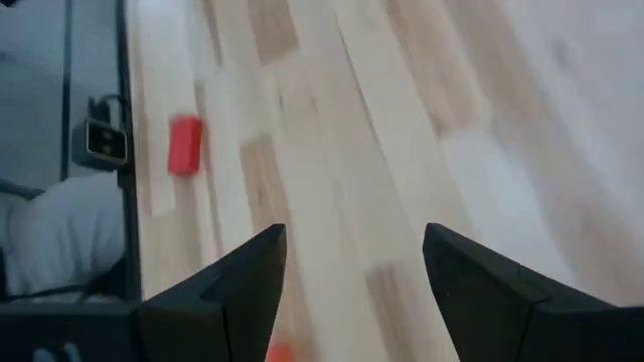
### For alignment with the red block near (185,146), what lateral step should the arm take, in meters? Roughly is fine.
left by 0.16 meters

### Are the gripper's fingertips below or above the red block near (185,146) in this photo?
below

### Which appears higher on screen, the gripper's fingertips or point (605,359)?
the gripper's fingertips

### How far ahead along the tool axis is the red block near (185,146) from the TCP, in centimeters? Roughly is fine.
23 centimeters

